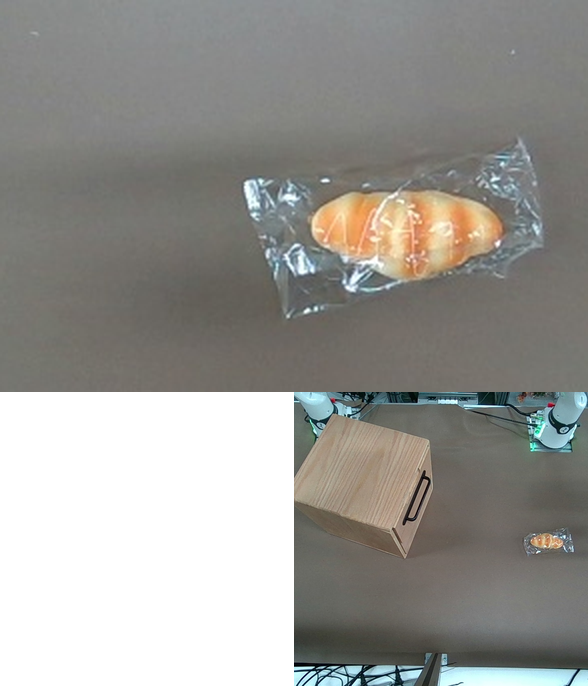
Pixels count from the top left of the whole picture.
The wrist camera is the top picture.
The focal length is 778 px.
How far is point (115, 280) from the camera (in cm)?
57.9
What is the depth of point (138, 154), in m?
0.558
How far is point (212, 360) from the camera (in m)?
0.591
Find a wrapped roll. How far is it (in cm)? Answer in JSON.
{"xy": [400, 230], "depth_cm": 53.1}
